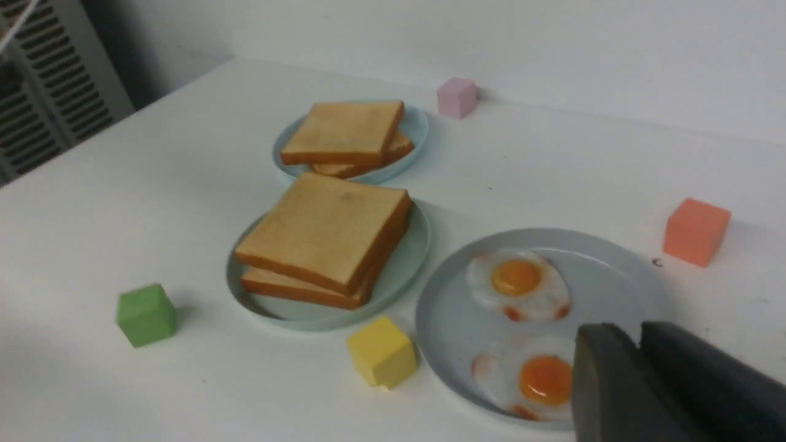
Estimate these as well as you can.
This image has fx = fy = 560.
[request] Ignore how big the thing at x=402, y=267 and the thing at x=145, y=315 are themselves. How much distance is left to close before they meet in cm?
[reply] 4.8
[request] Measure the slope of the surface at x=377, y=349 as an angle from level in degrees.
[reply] 3
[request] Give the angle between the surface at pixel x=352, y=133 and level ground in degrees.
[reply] 5
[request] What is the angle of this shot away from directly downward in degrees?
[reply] 52
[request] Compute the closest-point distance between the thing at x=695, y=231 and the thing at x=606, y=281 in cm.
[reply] 2.9
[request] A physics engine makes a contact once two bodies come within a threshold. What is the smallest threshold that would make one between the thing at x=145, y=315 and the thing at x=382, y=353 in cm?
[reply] 17.2
